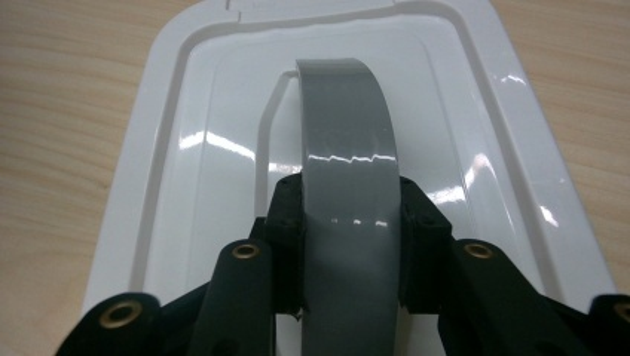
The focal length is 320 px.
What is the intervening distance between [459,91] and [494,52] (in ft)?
0.08

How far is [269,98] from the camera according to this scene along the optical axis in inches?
6.34

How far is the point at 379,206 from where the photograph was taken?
0.08 m

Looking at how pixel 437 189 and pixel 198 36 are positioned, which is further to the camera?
pixel 198 36

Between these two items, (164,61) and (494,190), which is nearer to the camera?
(494,190)

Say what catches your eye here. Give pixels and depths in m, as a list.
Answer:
- white lid (170,169): 0.150 m
- grey handle (349,169): 0.079 m

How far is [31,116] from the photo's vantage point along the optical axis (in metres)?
0.17

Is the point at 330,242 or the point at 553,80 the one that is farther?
the point at 553,80

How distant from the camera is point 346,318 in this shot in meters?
0.08

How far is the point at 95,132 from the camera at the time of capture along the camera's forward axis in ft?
0.53

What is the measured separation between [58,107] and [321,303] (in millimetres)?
177

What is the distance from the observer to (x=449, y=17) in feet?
0.55

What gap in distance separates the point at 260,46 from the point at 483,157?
0.13 meters

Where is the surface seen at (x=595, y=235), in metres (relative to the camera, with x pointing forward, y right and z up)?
(0.128, 0.113, -0.023)

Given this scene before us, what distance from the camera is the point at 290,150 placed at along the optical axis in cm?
14.3

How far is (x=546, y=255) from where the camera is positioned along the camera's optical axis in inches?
4.96

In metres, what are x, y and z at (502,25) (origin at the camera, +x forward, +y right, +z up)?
(0.163, 0.097, 0.078)

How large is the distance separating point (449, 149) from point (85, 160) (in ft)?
0.56
